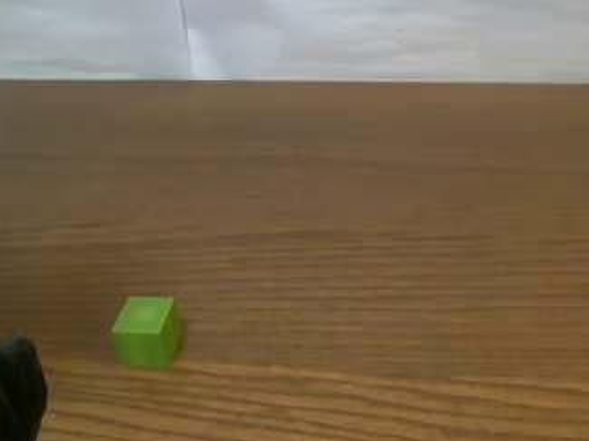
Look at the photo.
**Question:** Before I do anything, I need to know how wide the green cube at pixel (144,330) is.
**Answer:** Maybe 36 millimetres.

